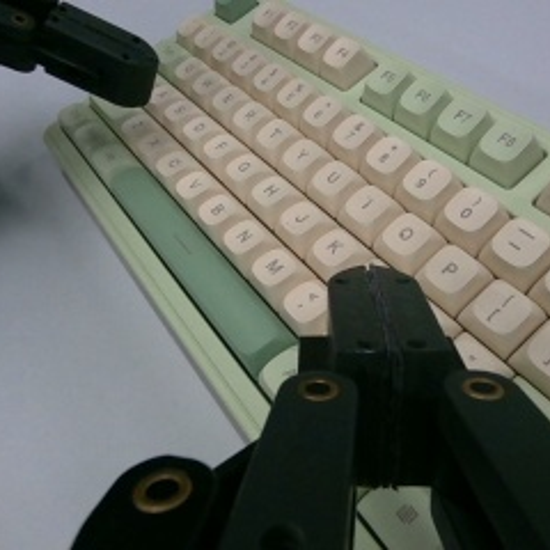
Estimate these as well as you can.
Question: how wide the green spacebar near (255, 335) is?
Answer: 0.7 inches.

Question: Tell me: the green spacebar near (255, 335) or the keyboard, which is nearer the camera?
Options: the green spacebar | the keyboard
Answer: the green spacebar

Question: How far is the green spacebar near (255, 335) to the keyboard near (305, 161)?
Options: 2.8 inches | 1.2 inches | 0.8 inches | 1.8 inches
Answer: 2.8 inches

